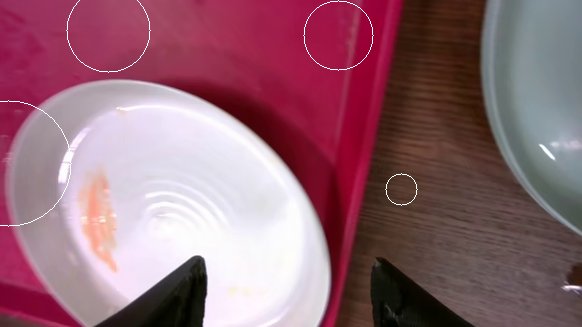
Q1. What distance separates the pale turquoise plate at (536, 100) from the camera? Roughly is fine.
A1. 12 cm.

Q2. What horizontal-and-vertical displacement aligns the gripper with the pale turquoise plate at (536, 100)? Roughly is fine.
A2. Right by 10 cm, up by 5 cm.

